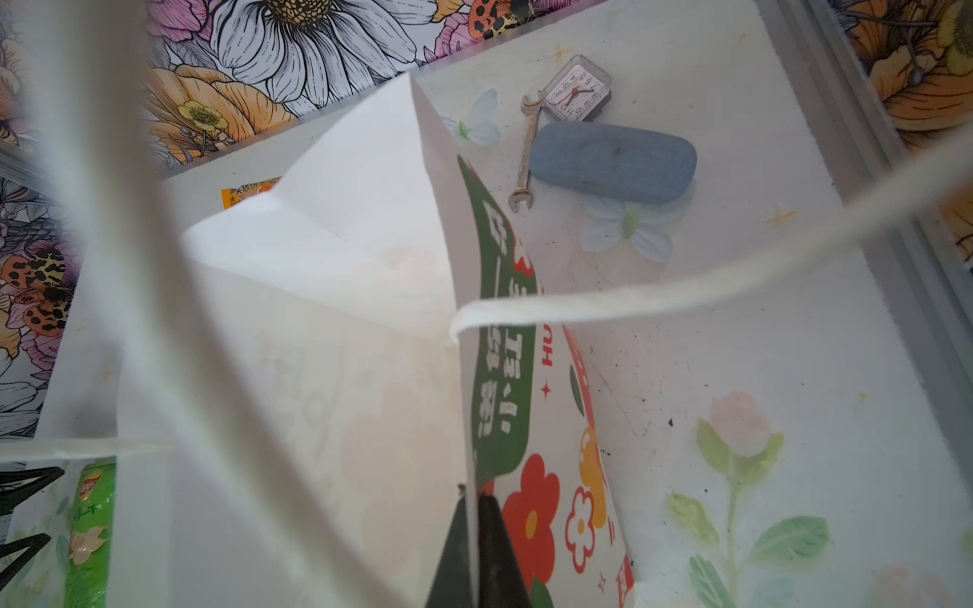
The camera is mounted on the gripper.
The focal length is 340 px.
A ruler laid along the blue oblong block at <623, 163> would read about 15.6 cm.
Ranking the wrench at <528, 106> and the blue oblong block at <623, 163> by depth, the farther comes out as the wrench.
